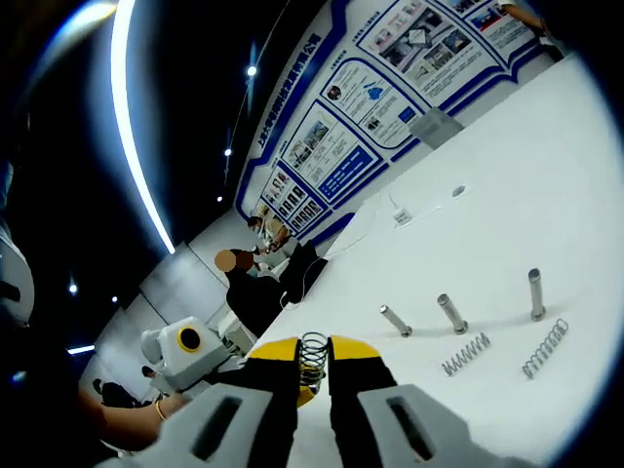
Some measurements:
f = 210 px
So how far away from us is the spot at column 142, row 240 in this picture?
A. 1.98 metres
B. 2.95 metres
B. 2.95 metres
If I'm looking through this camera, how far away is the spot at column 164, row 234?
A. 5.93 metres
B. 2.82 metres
B. 2.82 metres
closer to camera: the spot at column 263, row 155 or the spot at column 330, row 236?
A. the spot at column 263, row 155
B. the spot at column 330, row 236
A. the spot at column 263, row 155
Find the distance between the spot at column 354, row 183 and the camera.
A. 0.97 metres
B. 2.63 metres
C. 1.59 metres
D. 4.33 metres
B. 2.63 metres
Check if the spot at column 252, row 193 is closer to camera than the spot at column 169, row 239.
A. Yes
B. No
B. No
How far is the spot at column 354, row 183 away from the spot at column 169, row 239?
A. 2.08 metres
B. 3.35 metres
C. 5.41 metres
B. 3.35 metres
